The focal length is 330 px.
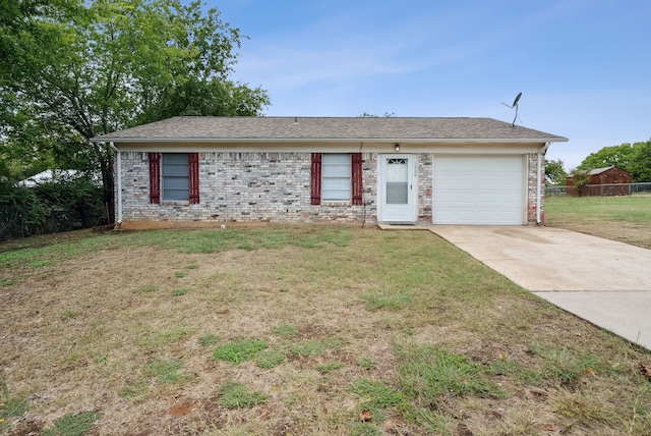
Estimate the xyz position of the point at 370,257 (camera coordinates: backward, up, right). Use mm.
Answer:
(-5734, -690, 798)

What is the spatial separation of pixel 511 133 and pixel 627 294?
7.41 metres

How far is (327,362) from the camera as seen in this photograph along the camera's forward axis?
7.78 feet

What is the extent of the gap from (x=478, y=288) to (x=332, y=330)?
211 centimetres

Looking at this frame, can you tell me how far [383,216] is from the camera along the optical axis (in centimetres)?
1000

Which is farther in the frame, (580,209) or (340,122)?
(580,209)

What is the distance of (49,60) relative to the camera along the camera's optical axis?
10.8 m

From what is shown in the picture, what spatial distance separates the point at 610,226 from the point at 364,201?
7.09 metres

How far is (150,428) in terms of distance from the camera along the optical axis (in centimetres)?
175

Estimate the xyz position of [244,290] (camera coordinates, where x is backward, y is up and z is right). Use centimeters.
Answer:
(-396, -89, -98)

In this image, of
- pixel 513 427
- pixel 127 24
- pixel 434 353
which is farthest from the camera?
pixel 127 24

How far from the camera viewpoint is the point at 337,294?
3807 millimetres

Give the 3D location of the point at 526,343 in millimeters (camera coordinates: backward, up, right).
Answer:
(-2604, -1005, 1607)

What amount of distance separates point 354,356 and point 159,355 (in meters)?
1.49

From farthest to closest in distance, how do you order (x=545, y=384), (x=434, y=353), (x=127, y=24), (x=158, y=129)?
(x=127, y=24), (x=158, y=129), (x=434, y=353), (x=545, y=384)

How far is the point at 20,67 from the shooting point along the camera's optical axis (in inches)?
408

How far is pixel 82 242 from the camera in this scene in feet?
25.0

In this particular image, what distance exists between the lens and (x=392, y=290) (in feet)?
12.8

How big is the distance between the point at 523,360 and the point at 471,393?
0.66 m

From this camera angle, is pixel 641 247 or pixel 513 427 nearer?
pixel 513 427

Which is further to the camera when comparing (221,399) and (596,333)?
(596,333)

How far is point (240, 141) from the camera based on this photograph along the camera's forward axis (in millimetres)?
9602

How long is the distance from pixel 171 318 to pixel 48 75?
44.2ft
